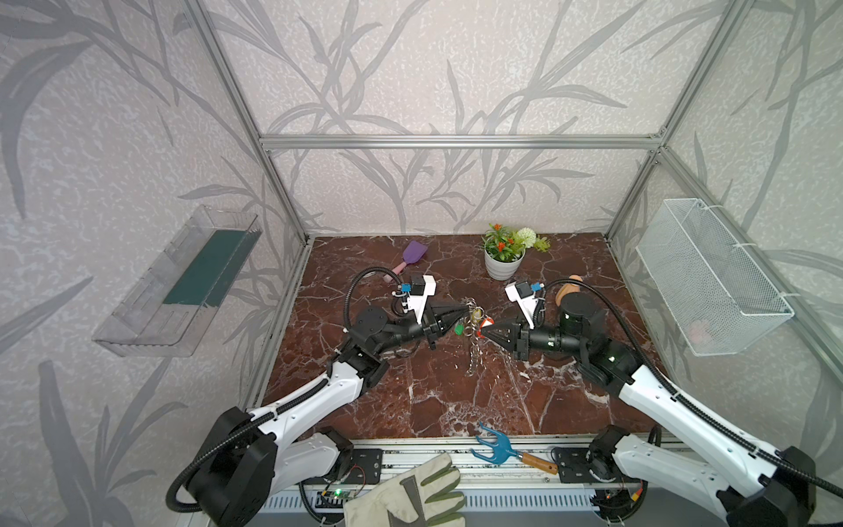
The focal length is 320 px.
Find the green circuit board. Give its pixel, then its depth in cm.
(335, 497), 71.8 cm
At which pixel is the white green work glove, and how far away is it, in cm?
(427, 496), 71.0 cm
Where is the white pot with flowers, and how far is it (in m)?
(504, 251), 0.992 m
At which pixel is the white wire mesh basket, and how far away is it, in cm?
(732, 311), 61.7 cm
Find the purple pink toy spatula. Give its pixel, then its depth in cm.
(414, 251), 117.5 cm
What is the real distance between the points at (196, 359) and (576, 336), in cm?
83.1
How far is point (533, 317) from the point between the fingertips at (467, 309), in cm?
13.5
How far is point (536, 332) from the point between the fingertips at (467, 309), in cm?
14.3
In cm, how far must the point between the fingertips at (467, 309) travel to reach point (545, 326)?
15.6
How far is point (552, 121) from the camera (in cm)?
94.3
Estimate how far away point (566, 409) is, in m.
0.842
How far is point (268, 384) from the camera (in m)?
0.882
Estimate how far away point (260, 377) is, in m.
0.914
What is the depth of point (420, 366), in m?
0.910
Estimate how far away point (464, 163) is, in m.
1.043
